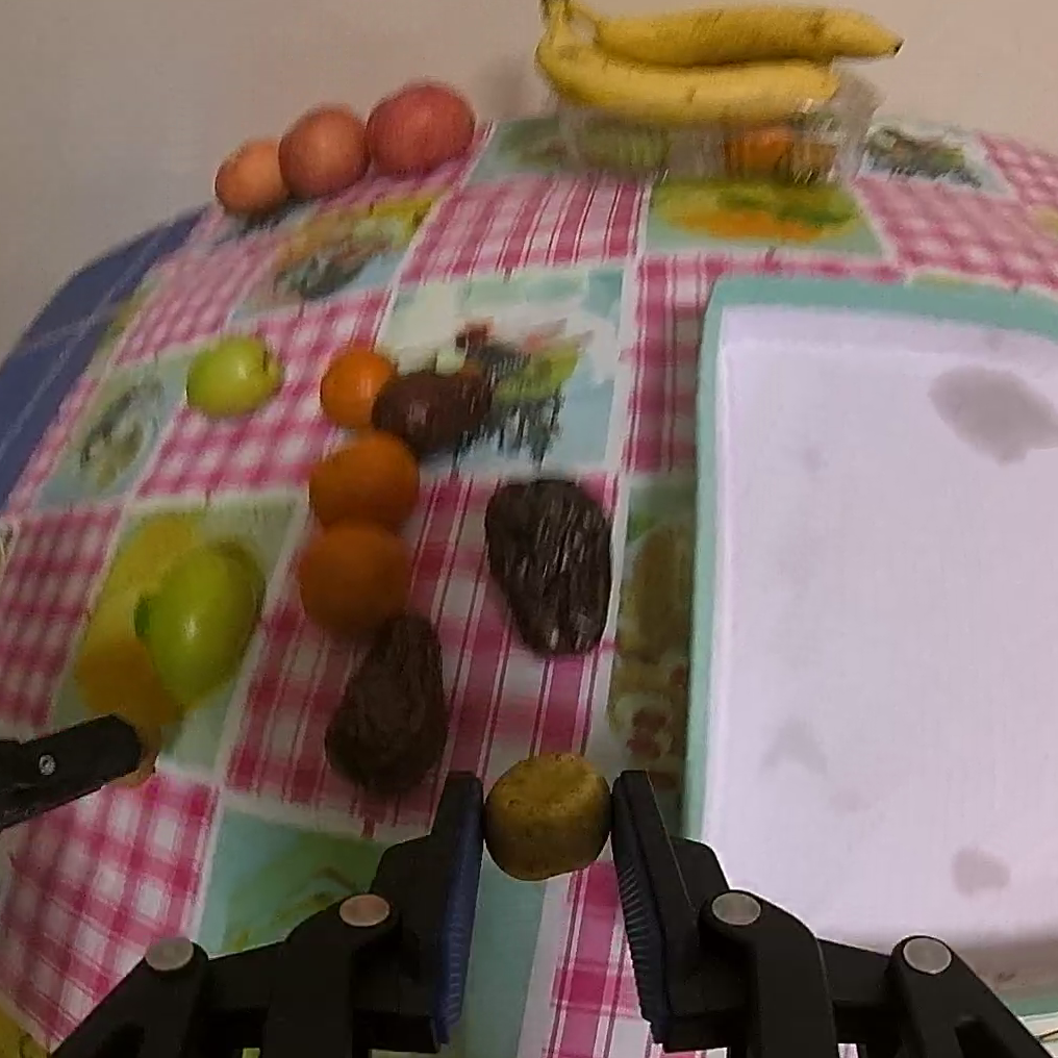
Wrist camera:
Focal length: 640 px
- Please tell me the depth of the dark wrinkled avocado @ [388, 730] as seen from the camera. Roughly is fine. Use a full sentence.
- The distance between the lens and the dark wrinkled avocado @ [388, 730] is 16 centimetres.
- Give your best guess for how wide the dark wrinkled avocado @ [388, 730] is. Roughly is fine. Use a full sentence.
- The physical width of the dark wrinkled avocado @ [388, 730] comes out to 3 centimetres.
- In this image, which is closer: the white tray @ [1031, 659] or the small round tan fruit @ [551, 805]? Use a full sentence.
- Of the two, the white tray @ [1031, 659] and the small round tan fruit @ [551, 805], the one nearest the camera is the small round tan fruit.
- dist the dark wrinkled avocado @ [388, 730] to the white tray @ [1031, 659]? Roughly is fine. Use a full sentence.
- The dark wrinkled avocado @ [388, 730] and the white tray @ [1031, 659] sit about 18 centimetres from each other.
